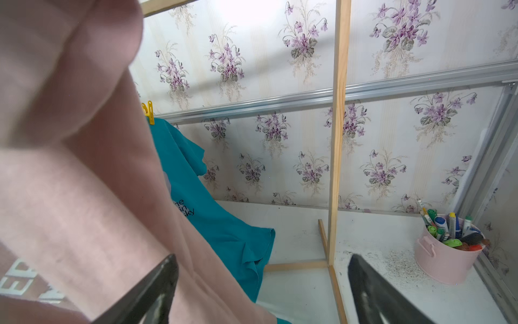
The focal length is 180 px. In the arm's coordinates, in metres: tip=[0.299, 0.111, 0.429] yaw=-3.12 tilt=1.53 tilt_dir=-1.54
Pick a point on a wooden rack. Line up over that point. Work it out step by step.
Wooden rack: at (339, 112)
Going straight down, the gripper lands: below the picture
Offset right in the picture ≈ 0.121 m
Offset up in the picture ≈ 0.228 m
Picture right, in the arm's axes = (cos(yaw), sin(yaw)) = (cos(-3.12), sin(-3.12)) = (-1.000, -0.022)
Picture up, in the arm's axes = (-sin(yaw), cos(yaw)) = (0.022, -1.000)
Move = offset right × picture right + offset up × picture up = 0.121 × (-1.000, -0.022) + 0.228 × (0.022, -1.000) = (-0.116, -0.231) m
Goal = tip + move = (0.299, 0.111) + (-0.116, -0.231) = (0.183, -0.120) m
Distance to move = √((-0.116)² + (-0.231)²) = 0.258 m
Lined up before the move (within 0.02 m)? 0.258 ≥ 0.02, so no
